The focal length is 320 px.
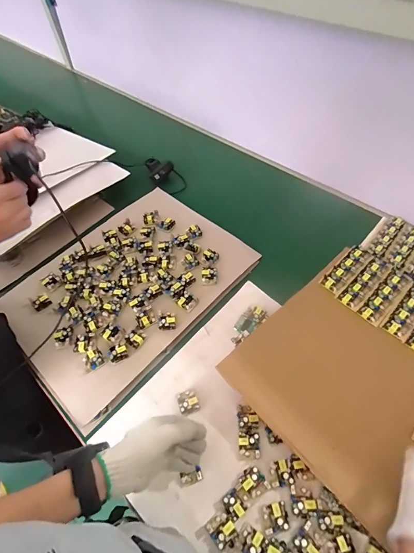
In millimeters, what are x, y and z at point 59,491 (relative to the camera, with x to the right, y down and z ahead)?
(-165, 240, 357)

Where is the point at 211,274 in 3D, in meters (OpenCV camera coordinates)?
(0.009, -0.004, 0.667)

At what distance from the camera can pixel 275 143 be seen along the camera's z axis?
1993mm

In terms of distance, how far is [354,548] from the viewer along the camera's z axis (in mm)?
426

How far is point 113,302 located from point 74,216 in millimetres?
293

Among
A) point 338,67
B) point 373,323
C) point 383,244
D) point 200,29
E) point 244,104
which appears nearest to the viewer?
point 373,323

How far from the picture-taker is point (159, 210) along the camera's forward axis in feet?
2.57

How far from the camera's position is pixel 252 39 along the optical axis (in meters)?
1.56

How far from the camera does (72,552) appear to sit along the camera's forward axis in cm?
23.6

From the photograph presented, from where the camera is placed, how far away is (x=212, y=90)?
174.7cm

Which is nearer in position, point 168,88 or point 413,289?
point 413,289

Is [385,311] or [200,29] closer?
[385,311]

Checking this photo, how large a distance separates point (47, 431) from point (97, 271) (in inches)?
13.19

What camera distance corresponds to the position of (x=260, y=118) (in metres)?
1.94

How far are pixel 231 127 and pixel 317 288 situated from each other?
165.6 cm

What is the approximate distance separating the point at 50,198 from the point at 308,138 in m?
1.69

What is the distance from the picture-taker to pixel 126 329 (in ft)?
2.01

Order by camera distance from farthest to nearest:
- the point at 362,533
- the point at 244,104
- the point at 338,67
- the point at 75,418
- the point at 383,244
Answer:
the point at 244,104 > the point at 338,67 > the point at 383,244 > the point at 75,418 > the point at 362,533

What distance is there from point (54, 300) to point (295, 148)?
5.830ft

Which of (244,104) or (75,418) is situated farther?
(244,104)

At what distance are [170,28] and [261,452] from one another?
1.59 meters

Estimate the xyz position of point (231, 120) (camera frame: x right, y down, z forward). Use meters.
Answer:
(0.148, -0.959, 1.938)

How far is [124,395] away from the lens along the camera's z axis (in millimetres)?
564
